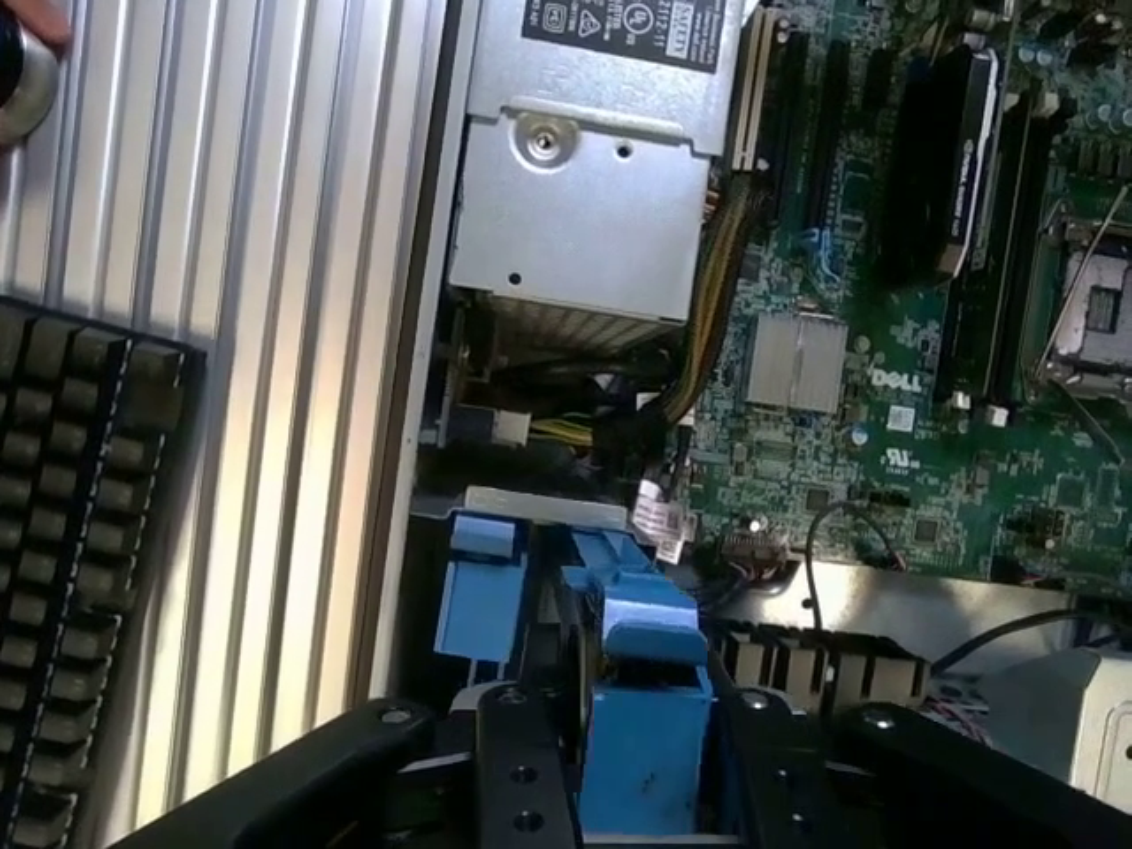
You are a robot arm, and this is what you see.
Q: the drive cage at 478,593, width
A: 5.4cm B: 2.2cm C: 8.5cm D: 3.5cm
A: B
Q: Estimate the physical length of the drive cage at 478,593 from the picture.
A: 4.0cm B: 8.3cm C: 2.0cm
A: A
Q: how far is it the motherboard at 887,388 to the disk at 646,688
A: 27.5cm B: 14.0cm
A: A
